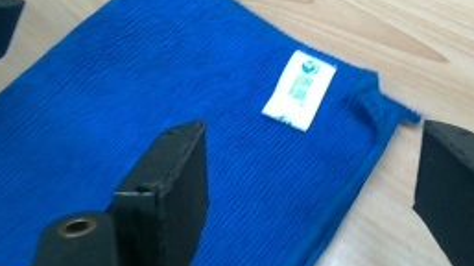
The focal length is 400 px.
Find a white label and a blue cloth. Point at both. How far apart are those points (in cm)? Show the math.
White label: at (308, 72), depth: about 17.5 cm
Blue cloth: at (172, 60), depth: about 18.5 cm
Difference across the image: about 6.3 cm
Depth difference = 18.5 - 17.5 = 1.0 cm
Distance = sqrt(difference across the image^2 + depth difference^2) = sqrt(6.3^2 + 1.0^2) = 6.4 cm
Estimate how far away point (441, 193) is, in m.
0.080
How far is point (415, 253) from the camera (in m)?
0.143
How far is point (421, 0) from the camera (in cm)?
20.1
